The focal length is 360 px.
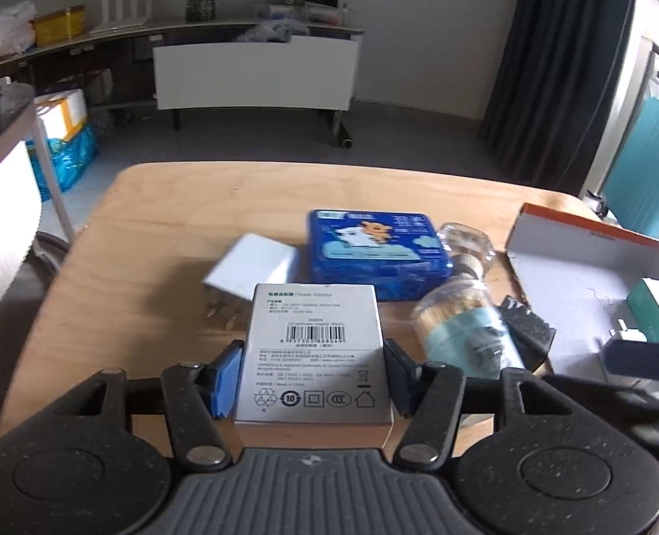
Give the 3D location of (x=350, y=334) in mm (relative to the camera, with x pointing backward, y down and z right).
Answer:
(-147, 28, 9)

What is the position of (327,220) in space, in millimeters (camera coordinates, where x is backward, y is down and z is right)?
(-241, -31, -1)

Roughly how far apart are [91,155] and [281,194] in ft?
3.52

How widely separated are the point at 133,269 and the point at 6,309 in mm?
636

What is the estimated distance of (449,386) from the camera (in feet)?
0.29

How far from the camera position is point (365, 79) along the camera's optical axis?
139.6cm

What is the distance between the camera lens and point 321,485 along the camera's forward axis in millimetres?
53

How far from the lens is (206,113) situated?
1344 millimetres

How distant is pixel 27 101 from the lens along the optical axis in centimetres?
34.7

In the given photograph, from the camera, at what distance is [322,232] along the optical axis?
0.763 ft

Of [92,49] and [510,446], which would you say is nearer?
[510,446]

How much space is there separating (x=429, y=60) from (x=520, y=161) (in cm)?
58.0

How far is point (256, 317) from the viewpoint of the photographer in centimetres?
15.4

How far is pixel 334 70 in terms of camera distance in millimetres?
958

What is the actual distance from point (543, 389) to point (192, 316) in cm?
19.0

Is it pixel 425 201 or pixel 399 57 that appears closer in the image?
pixel 425 201

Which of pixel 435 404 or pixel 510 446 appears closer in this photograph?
pixel 510 446

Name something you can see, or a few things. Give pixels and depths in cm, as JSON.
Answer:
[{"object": "wooden table", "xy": [161, 234], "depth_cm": 26.0}, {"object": "orange-rimmed tray", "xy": [571, 269], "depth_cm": 28.7}, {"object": "white adapter box", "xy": [313, 351], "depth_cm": 14.1}]
